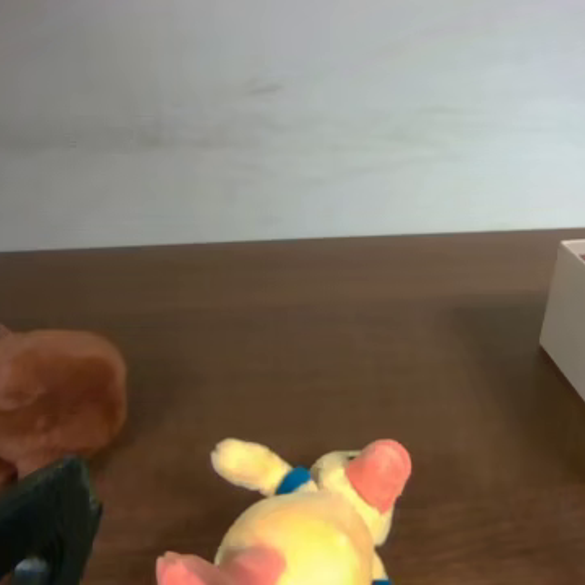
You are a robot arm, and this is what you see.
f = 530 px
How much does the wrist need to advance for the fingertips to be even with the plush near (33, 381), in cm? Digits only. 16.5
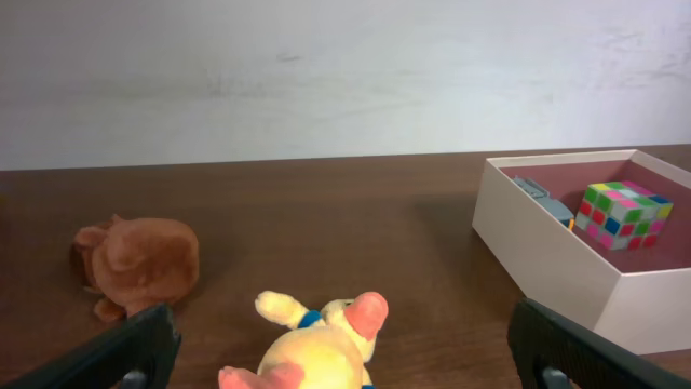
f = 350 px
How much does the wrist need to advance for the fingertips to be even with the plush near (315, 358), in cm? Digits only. 7.0
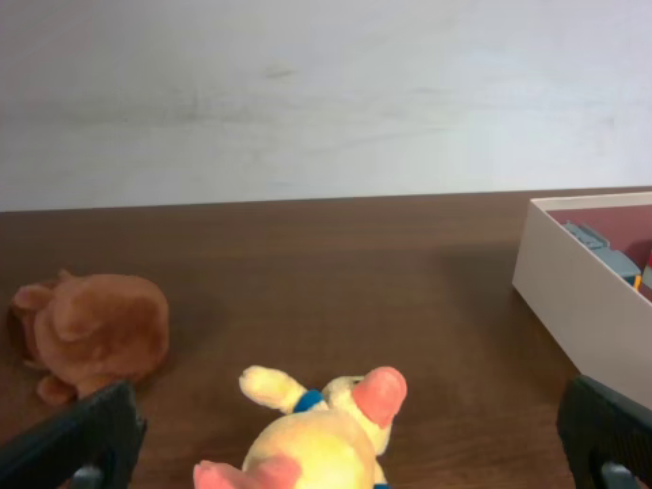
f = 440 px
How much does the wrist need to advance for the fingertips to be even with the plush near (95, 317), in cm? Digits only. 16.8
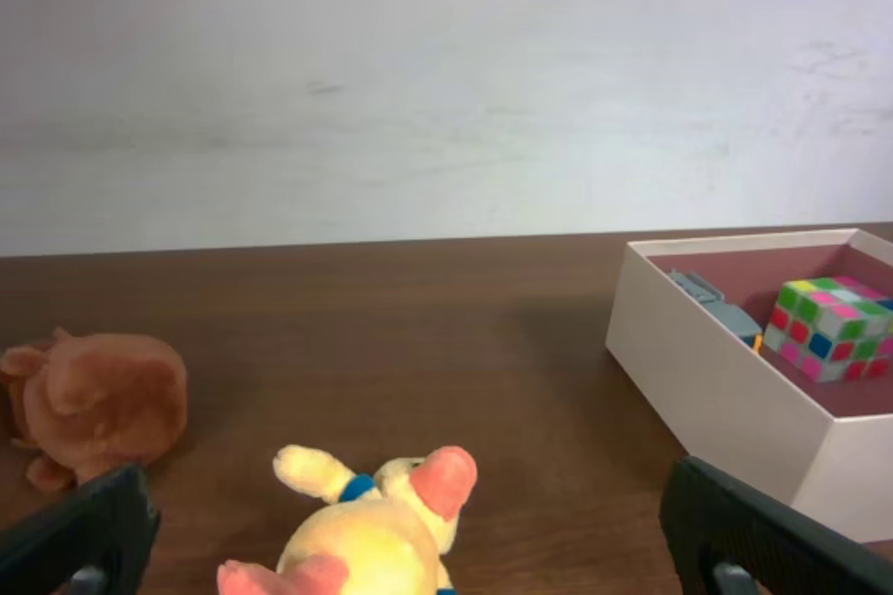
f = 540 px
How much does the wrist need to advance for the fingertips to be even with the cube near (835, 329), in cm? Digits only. 24.9
